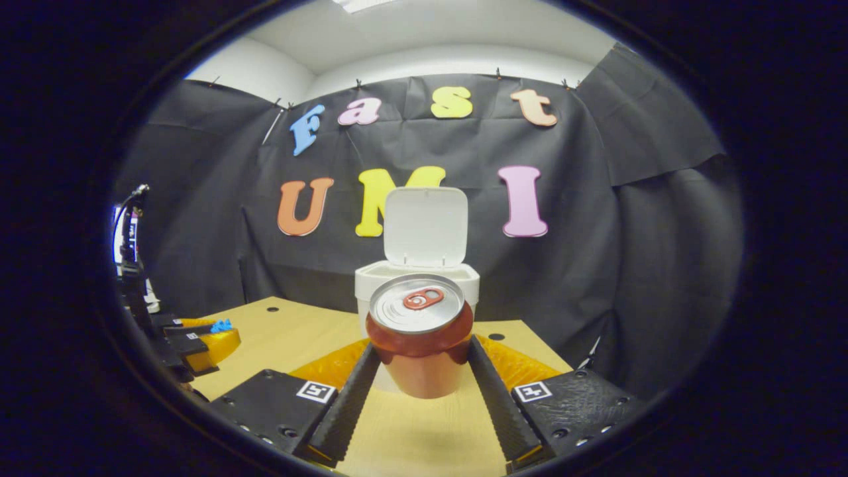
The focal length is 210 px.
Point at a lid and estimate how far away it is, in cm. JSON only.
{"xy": [425, 220], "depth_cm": 46.3}
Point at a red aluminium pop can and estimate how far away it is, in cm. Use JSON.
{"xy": [419, 320], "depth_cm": 10.4}
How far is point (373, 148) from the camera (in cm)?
78.1
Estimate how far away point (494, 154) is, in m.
0.708
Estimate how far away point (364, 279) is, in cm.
30.1
